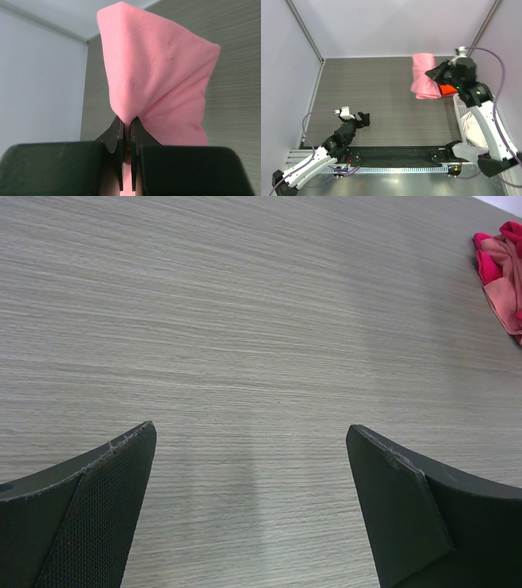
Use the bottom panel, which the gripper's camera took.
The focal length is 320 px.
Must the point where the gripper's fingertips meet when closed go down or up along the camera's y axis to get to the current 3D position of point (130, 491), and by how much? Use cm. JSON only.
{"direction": "down", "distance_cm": 1.8}

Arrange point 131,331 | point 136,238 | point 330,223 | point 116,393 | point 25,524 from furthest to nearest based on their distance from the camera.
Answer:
point 330,223
point 136,238
point 131,331
point 116,393
point 25,524

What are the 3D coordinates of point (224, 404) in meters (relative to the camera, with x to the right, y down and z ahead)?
(-0.030, 0.008, 0.259)

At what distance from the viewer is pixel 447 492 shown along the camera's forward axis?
0.074m

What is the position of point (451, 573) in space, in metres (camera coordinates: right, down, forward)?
(0.045, 0.043, 0.075)

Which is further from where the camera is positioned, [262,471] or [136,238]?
[136,238]

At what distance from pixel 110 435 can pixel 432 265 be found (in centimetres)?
49.1

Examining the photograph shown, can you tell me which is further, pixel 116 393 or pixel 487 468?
pixel 487 468

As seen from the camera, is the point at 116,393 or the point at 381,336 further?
the point at 381,336

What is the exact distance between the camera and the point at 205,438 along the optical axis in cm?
24.2

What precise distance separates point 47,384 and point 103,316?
2.66 inches

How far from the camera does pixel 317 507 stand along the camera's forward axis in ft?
0.833

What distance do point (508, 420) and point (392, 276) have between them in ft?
0.765

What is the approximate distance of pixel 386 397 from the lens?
330mm

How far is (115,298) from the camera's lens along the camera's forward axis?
10.24 inches

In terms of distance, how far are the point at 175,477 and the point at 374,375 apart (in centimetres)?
22.6

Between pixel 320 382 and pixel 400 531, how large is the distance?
0.215 metres

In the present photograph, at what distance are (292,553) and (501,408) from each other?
1.107ft

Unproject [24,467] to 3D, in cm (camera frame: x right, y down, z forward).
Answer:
(-14.5, 4.5, 19.3)

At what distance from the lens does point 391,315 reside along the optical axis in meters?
0.387

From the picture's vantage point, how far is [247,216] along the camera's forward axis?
1.184ft

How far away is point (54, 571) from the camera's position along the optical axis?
0.074 meters

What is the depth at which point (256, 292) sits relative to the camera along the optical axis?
0.320 metres

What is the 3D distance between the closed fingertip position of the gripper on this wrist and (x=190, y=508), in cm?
10.3

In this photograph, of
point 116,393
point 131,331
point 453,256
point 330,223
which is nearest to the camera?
point 116,393

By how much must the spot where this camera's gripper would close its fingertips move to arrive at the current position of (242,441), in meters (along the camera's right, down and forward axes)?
(-0.012, 0.019, 0.103)

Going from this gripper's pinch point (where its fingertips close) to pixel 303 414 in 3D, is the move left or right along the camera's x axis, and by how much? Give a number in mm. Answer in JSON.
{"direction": "right", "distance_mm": 41}
